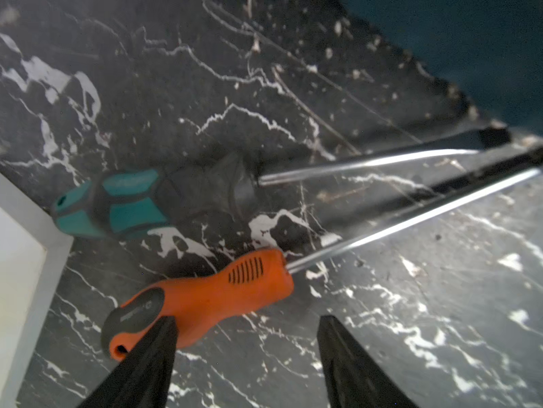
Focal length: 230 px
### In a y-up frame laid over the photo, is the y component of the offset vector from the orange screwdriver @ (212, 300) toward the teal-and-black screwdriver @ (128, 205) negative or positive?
positive

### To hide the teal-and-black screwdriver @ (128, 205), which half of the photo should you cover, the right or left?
left

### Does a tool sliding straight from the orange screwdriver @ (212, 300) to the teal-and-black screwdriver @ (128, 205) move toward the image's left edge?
yes

